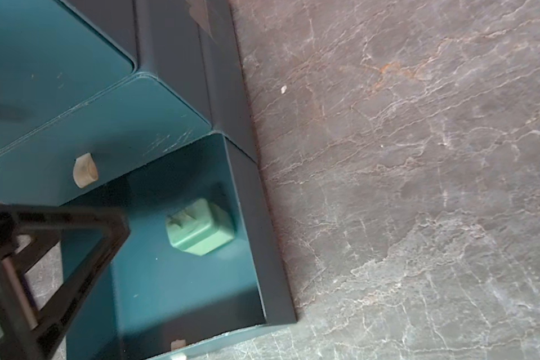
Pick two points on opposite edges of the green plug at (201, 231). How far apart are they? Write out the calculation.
Physical size ≈ 4.4 cm
Endpoints: (187, 205), (212, 251)
Apparent size = √((212 − 187)² + (251 − 205)²) = 52 px
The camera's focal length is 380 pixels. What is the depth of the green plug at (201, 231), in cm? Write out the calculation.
Depth = focal length × physical size ÷ apparent size = 380 × 4.4 ÷ 52 = 32.2 cm
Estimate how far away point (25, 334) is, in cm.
14.9
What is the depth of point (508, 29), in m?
0.289
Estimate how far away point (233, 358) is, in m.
0.317
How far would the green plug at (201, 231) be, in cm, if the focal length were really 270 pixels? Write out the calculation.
Depth = focal length × physical size ÷ apparent size = 270 × 4.4 ÷ 52 = 22.8 cm
